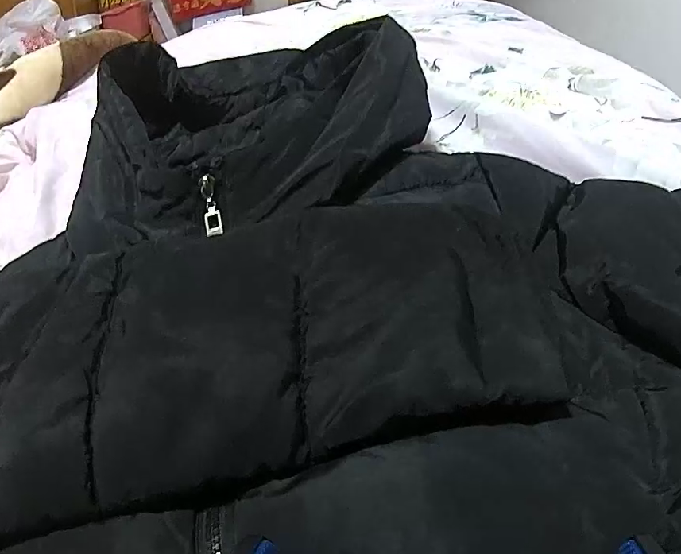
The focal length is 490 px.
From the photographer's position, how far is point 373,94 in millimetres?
312

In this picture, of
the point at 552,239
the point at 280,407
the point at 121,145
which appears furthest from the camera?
the point at 121,145

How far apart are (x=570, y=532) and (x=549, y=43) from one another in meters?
0.639

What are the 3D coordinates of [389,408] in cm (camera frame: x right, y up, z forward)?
(1.8, -4.8, 17.6)

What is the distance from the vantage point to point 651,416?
0.544 ft

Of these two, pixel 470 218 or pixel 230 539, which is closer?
pixel 230 539

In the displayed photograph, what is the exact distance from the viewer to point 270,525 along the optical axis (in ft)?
0.505

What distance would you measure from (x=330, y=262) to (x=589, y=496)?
0.148m

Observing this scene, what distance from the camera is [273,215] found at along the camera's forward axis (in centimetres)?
29.2

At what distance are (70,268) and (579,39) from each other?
6.020ft

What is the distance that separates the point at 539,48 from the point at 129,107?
482mm

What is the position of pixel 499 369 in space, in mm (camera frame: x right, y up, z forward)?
(61, -35, 181)

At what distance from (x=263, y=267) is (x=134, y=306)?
0.208ft

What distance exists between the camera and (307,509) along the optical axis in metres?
0.156

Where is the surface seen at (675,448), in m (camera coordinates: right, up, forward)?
(0.130, -0.062, 0.150)

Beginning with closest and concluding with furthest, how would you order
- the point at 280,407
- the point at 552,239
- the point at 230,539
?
the point at 230,539, the point at 280,407, the point at 552,239

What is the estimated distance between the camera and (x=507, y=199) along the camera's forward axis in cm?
27.8

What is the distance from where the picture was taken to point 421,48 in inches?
24.00

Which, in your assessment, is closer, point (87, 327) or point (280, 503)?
point (280, 503)

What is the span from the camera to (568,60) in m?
0.507

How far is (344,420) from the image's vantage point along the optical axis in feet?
0.578

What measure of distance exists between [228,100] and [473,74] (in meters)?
0.261
